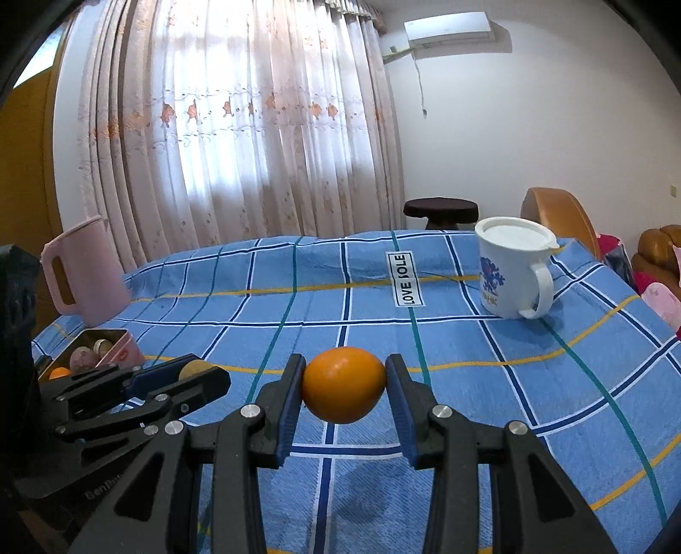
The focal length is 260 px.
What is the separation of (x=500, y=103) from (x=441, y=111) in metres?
0.567

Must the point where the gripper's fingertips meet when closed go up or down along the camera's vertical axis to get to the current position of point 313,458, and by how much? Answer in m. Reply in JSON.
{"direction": "down", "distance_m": 0.075}

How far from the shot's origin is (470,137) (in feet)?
5.895

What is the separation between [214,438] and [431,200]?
2.241 meters

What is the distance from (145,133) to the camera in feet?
2.402

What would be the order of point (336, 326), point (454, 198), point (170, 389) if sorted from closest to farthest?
1. point (170, 389)
2. point (336, 326)
3. point (454, 198)

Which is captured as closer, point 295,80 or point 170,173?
point 170,173

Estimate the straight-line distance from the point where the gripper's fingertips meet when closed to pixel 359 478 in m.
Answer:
0.079

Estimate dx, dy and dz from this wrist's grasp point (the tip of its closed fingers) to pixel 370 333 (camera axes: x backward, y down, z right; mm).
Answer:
(-144, 5, 28)

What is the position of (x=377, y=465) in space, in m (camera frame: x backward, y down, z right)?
(-0.140, 0.109, 0.022)

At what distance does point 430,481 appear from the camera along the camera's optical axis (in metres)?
0.121

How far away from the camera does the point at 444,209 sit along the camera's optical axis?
1.746 metres

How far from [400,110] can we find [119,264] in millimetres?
2505

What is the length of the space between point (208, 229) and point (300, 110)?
0.910m

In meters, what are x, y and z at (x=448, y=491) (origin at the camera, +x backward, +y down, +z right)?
(-0.044, 0.046, 0.024)

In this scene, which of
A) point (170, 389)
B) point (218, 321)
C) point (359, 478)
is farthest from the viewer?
point (218, 321)

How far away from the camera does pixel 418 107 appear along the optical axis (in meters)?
1.907

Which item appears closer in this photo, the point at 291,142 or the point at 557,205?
the point at 557,205

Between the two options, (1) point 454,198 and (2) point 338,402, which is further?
(1) point 454,198

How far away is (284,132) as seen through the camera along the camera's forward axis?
1261 mm

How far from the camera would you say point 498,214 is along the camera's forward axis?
195.8 centimetres

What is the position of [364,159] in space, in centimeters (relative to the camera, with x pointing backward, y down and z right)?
(-189.1, -106.7, 17.3)

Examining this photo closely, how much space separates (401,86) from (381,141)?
0.699m

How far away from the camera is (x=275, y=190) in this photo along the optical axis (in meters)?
1.356

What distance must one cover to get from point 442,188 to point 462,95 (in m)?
0.946

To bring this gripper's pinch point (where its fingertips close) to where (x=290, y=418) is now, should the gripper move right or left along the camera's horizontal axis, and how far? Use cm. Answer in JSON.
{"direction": "left", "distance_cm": 2.0}

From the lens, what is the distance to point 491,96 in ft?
4.836
